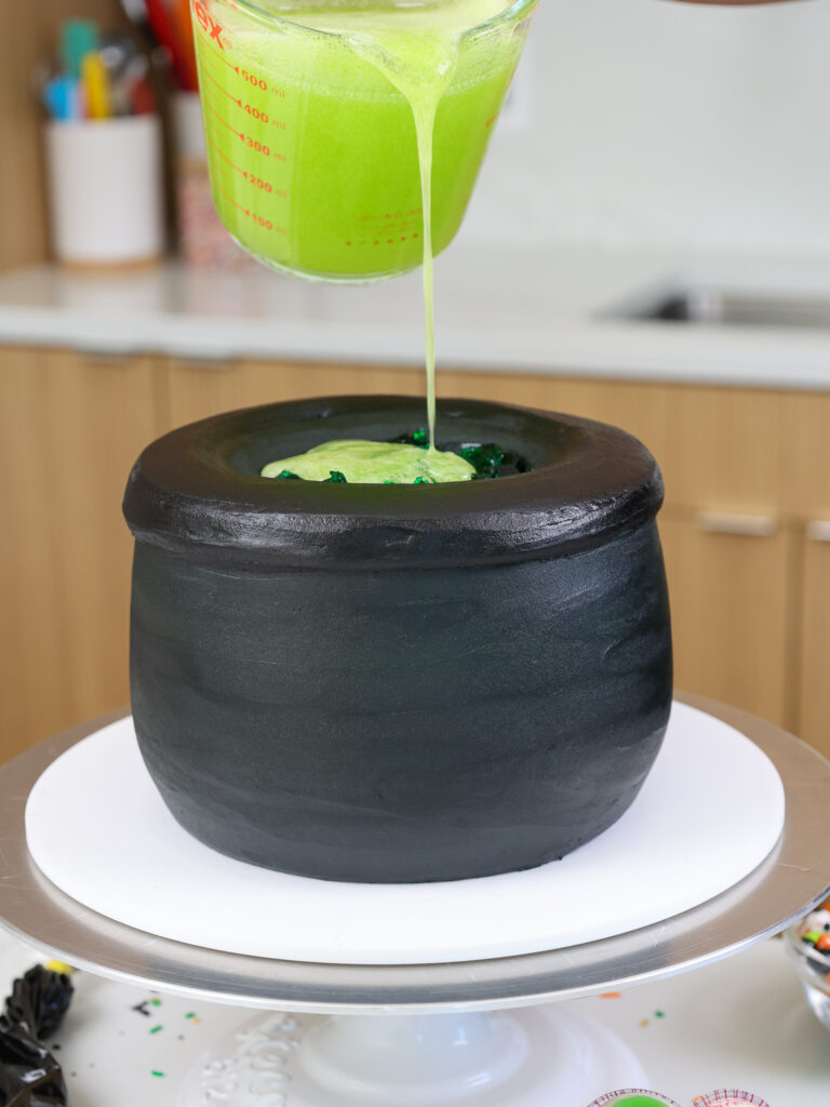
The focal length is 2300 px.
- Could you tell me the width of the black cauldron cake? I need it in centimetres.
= 18.7
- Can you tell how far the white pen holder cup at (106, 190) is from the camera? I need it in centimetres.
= 163.5
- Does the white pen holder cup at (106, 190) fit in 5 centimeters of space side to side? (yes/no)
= no
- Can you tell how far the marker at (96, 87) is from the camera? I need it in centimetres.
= 161.3
